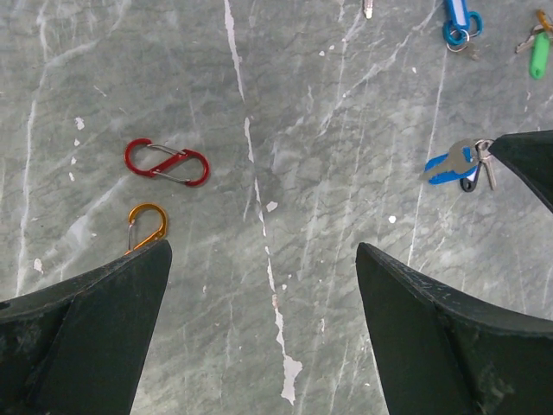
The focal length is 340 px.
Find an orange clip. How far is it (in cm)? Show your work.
Pixel: (158, 209)
Edges: (128, 228), (166, 231)
Span in pixels = √((166 − 128)² + (231 − 228)²) = 38 px
Real span ≈ 2.2 cm
Distance from the camera = focal length × real span / span in pixels = 340 × 2.2 / 38 = 19.7 cm
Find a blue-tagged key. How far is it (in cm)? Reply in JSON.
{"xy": [455, 164], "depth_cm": 26.1}
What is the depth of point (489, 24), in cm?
32.8
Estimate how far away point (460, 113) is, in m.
0.317
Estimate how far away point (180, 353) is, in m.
0.220
